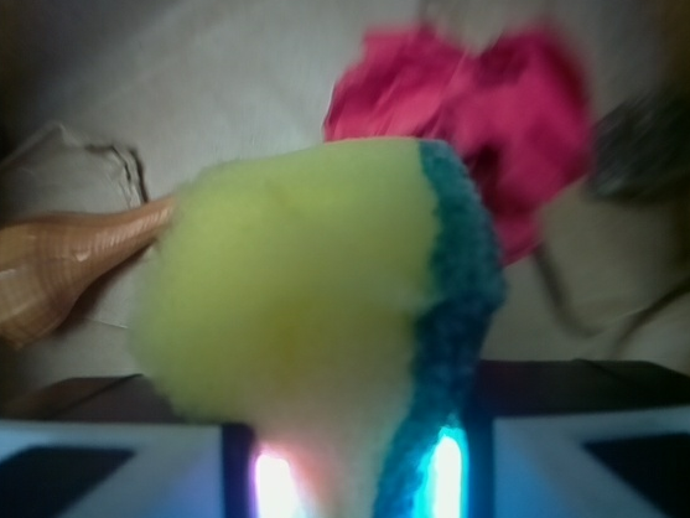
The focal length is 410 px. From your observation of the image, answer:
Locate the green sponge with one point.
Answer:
[323, 311]

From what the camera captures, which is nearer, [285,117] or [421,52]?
[421,52]

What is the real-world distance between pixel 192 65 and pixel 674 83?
0.150m

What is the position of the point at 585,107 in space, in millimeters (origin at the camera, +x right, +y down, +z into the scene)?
(51, -32, 84)

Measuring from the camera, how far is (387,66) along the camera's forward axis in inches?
3.73

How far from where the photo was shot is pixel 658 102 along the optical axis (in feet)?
0.338

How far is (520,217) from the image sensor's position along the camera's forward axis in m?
0.096

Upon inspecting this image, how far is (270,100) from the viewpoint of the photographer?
12.4cm

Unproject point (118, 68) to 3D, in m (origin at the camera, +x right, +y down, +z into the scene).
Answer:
(-0.070, -0.059, 0.120)

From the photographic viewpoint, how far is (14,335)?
10.4 centimetres

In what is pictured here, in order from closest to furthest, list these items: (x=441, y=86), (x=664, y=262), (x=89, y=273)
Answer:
1. (x=441, y=86)
2. (x=89, y=273)
3. (x=664, y=262)

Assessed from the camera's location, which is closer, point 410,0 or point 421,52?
point 421,52

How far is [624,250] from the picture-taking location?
132 millimetres

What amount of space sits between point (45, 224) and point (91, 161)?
0.077ft

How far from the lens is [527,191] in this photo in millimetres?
80

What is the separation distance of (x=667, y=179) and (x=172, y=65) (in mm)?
148

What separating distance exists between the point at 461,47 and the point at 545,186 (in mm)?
40

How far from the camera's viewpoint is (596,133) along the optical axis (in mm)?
124
